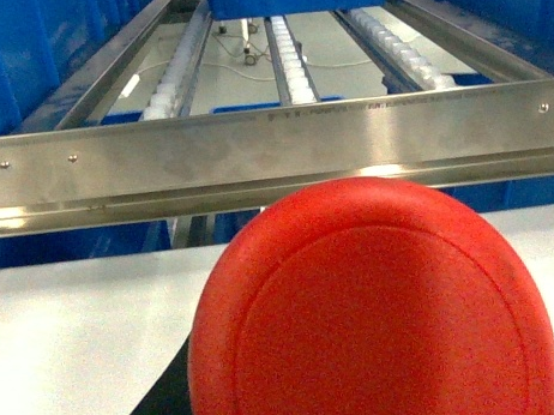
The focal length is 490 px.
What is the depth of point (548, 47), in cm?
51.1
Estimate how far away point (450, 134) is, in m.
0.42
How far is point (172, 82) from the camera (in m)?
0.58
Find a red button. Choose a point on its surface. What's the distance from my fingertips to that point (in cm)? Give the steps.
Where the fingertips would meet: pixel (329, 253), depth ≈ 10.0 cm
Red button: pixel (373, 307), depth ≈ 6.6 cm
Ahead = object depth - fingertip depth = 6.6 - 10.0 = -3.4 cm
Right of the fingertips ≈ 0.3 cm
Down from the fingertips ≈ 0.0 cm
Distance = √(ahead² + right² + down²) = √((-3.4)² + 0.3² + 0.0²) = 3.4 cm
